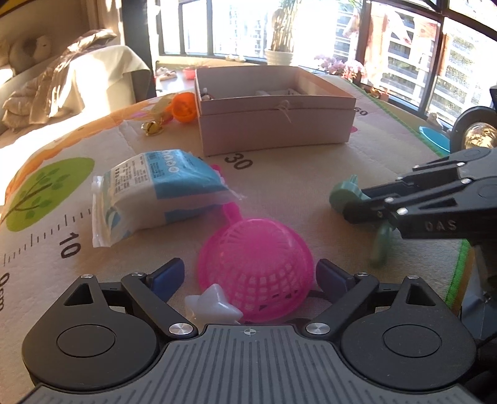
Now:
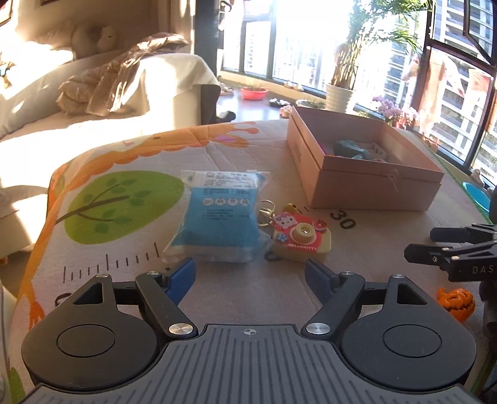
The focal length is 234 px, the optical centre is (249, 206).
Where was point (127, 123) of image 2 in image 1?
[66, 124]
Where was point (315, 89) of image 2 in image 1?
[259, 58]
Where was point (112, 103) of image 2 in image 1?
[50, 109]
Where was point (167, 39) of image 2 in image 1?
[95, 36]
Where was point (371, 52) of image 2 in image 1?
[309, 14]
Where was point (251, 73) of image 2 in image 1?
[192, 53]
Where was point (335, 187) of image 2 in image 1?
[224, 130]
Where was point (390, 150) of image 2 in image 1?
[305, 92]
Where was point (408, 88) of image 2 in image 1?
[351, 43]
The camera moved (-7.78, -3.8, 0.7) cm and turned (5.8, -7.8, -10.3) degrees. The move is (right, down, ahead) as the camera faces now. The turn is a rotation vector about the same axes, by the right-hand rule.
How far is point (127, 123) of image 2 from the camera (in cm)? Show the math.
In image 1: (66, 124)
Lens distortion: too large to triangulate
Depth ≈ 72.7 cm
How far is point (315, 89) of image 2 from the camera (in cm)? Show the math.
In image 1: (259, 58)
Lens distortion: too large to triangulate
Depth ≈ 248.0 cm
